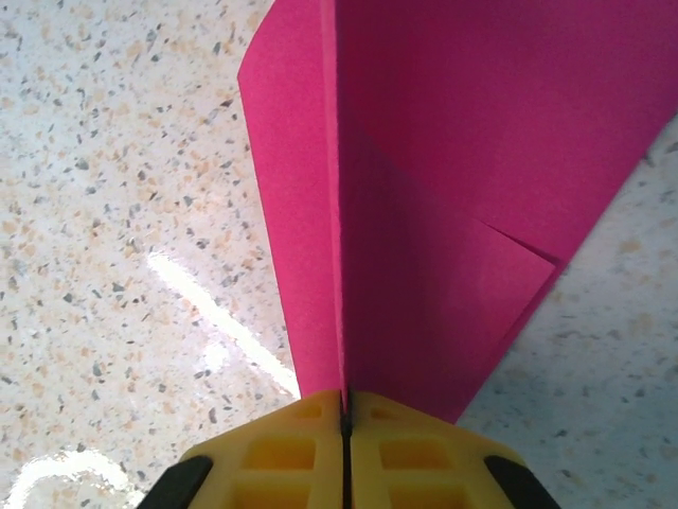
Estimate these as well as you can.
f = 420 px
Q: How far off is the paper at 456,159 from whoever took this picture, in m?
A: 0.095 meters
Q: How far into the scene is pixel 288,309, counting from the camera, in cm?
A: 10.8 centimeters
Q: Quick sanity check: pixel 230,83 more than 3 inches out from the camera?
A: yep
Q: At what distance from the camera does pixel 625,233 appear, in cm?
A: 9.0 centimeters
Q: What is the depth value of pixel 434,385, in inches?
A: 3.8 inches
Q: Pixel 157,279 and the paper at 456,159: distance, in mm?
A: 86 millimeters
